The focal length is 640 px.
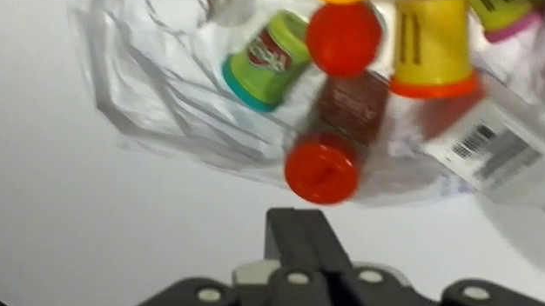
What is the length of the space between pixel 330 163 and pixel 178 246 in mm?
288

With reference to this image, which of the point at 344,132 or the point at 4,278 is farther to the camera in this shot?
the point at 4,278

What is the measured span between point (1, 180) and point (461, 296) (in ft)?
1.996

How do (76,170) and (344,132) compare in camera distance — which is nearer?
(344,132)

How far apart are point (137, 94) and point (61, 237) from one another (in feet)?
0.973

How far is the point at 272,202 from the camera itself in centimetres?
55.2

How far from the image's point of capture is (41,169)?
2.017ft

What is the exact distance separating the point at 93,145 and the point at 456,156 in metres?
0.316

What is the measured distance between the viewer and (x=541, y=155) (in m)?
0.419

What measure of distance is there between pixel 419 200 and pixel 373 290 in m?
0.333

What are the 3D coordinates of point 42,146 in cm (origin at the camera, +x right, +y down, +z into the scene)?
(-22.2, -0.7, 59.5)

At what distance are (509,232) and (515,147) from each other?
105 mm

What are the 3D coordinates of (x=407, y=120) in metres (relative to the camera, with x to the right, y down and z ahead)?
(0.091, -0.022, 0.459)

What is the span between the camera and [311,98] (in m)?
0.467

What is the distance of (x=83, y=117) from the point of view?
21.98 inches

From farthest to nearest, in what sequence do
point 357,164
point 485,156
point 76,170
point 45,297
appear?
point 45,297 > point 76,170 > point 485,156 > point 357,164

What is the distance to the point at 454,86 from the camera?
395mm

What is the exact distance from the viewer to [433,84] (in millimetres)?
396

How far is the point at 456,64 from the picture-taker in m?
0.393

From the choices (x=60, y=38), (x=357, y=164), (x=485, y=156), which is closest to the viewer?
(x=357, y=164)

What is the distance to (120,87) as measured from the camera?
43.7 centimetres

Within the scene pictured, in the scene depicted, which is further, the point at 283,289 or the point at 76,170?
the point at 76,170

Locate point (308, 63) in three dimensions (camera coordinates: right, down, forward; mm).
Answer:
(23, -59, 435)
